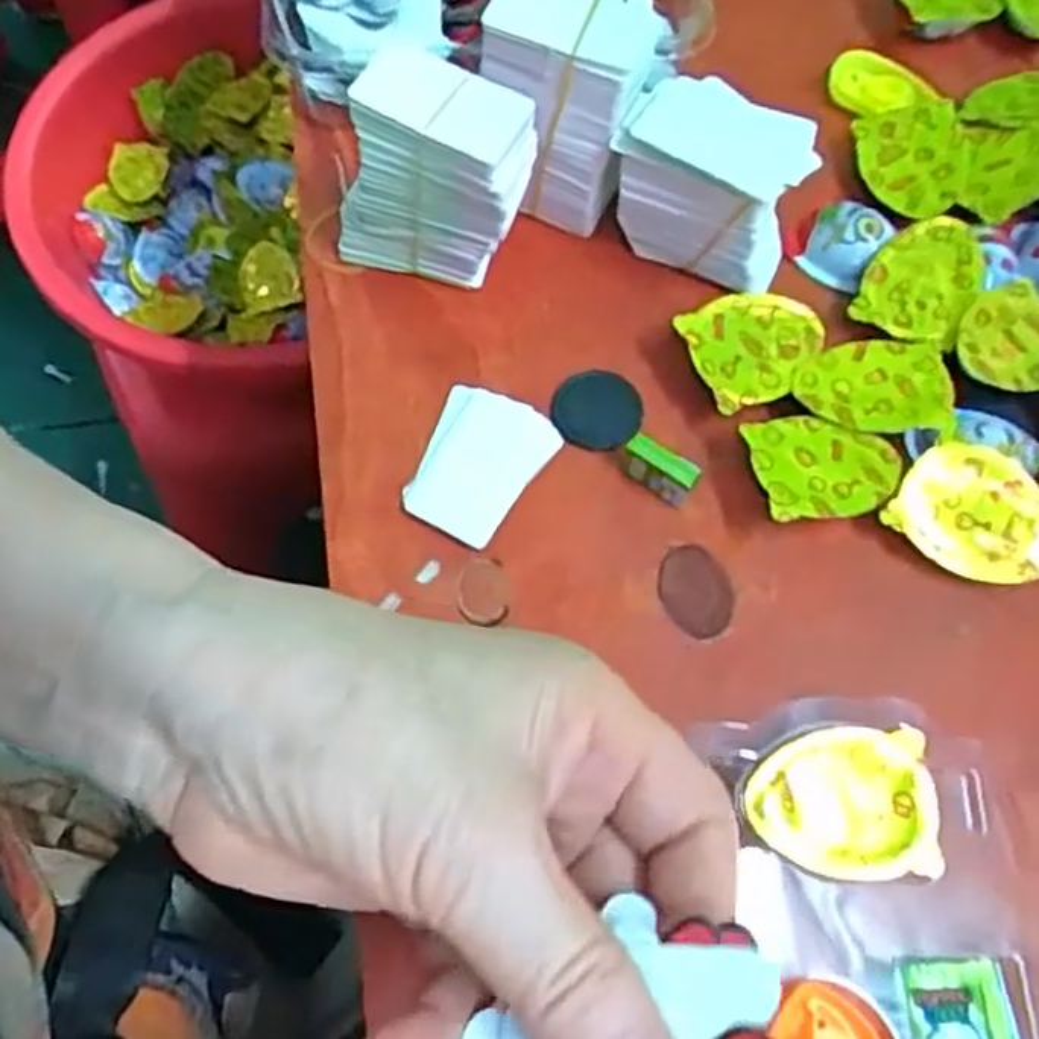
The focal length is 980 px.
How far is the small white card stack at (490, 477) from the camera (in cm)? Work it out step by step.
Opposite edges: (516, 400), (443, 534)
True size ~ 5.1 cm
Size in the image = sqrt((516 - 443)**2 + (534 - 400)**2) = 153 px
Depth = focal length * true size / size in the image = 980 * 5.1 / 153 = 32.7 cm
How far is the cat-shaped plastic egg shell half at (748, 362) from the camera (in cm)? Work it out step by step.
Opposite edges: (697, 375), (815, 313)
True size ~ 4.6 cm
Size in the image = sqrt((815 - 697)**2 + (375 - 313)**2) = 133 px
Depth = focal length * true size / size in the image = 980 * 4.6 / 133 = 33.9 cm
